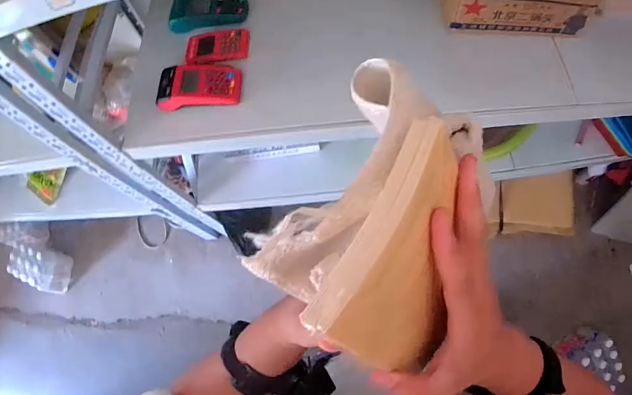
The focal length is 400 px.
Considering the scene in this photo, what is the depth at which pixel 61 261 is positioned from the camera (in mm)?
1410

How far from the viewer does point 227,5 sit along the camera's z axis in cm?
73.6

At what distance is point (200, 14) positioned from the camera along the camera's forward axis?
0.732 metres

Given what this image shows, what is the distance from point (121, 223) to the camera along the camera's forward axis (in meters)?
1.529

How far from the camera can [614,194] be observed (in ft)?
4.285

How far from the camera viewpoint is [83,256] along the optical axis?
1.470m

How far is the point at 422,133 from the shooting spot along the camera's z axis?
20.4cm

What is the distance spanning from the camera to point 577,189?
54.29 inches

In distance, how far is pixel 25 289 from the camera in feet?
4.487

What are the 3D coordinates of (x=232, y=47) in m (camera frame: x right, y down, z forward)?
(-0.164, -0.292, 0.723)

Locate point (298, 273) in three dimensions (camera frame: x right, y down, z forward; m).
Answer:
(-0.011, 0.046, 0.235)
